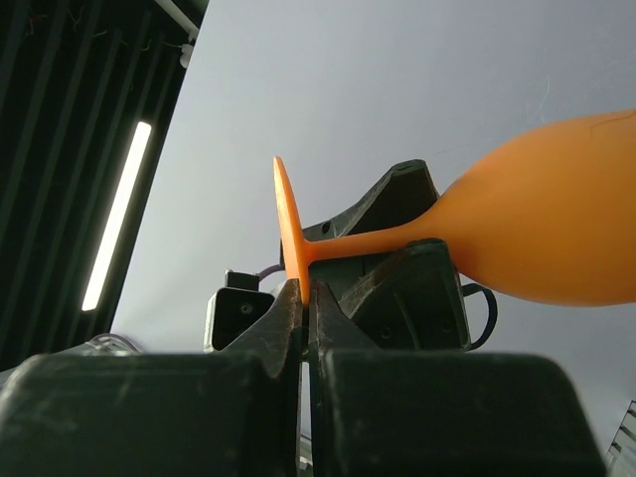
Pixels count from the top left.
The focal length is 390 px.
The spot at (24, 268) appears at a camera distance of 2005 mm.
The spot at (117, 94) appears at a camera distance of 2231 mm.
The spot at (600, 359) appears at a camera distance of 618 mm.
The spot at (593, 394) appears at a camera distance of 623 mm.
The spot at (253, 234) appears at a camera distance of 747 mm.
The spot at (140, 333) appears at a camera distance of 819 mm.
